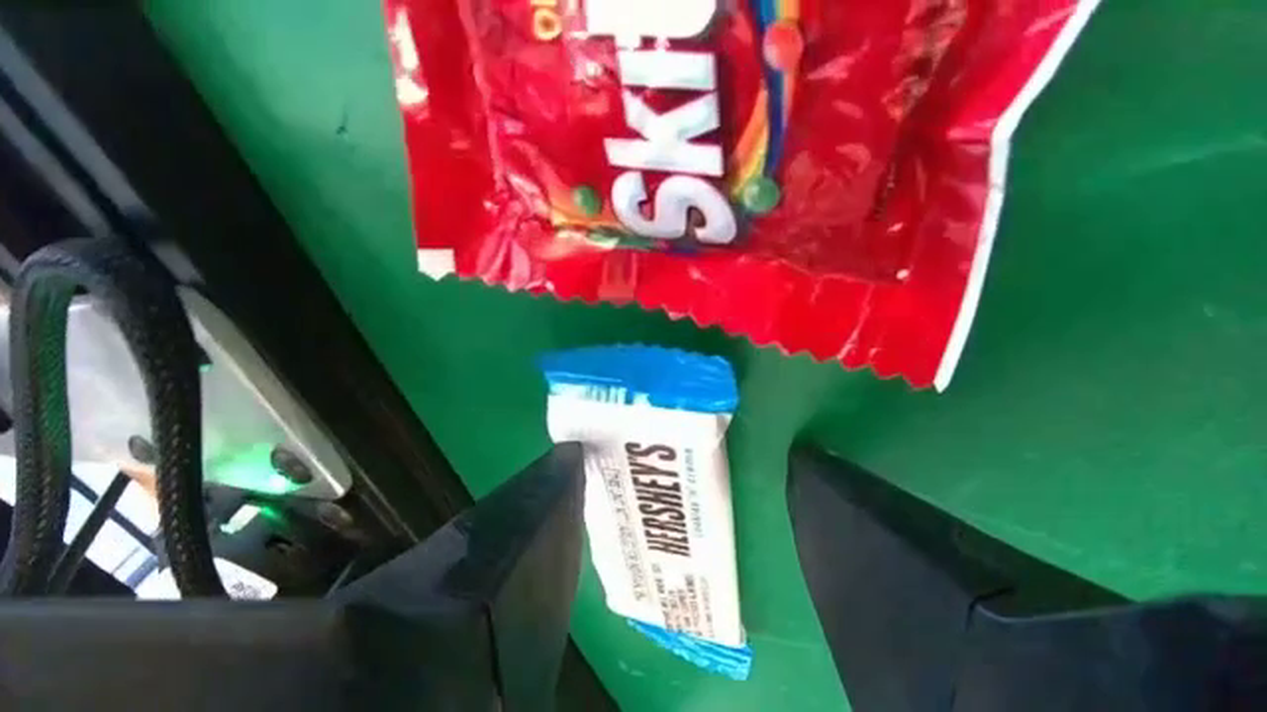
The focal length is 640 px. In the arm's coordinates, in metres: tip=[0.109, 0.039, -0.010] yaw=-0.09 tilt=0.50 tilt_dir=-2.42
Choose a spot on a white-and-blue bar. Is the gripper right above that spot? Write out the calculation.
White-and-blue bar: at (658, 519)
Where the gripper would land: (699, 466)
Error right in the picture ~ -0.006 m
Error up in the picture ~ -0.018 m
Picture right, in the arm's axes = (cos(yaw), sin(yaw)) = (cos(-0.09), sin(-0.09)) = (0.996, -0.090)
Picture up, in the arm's axes = (-sin(yaw), cos(yaw)) = (0.090, 0.996)
Move = error right * picture right + error up * picture up = -0.006 * (0.996, -0.090) + (-0.018) * (0.090, 0.996) = (-0.008, -0.017) m
Goal = tip + move = (0.109, 0.039) + (-0.008, -0.017) = (0.101, 0.022) m
Length of the move = sqrt((-0.008)**2 + (-0.017)**2) = 0.019 m
Lined up (within 0.02 m)? 0.019 < 0.02, so yes
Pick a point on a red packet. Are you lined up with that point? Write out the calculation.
Red packet: at (715, 161)
Where the gripper would land: (699, 466)
Error right in the picture ~ 0.000 m
Error up in the picture ~ 0.056 m
Picture right, in the arm's axes = (cos(yaw), sin(yaw)) = (cos(-0.09), sin(-0.09)) = (0.996, -0.090)
Picture up, in the arm's axes = (-sin(yaw), cos(yaw)) = (0.090, 0.996)
Move = error right * picture right + error up * picture up = 0.000 * (0.996, -0.090) + 0.056 * (0.090, 0.996) = (0.005, 0.056) m
Goal = tip + move = (0.109, 0.039) + (0.005, 0.056) = (0.114, 0.095) m
Length of the move = sqrt(0.005**2 + 0.056**2) = 0.056 m
Lined up (within 0.02 m)? 0.056 >= 0.02, so no
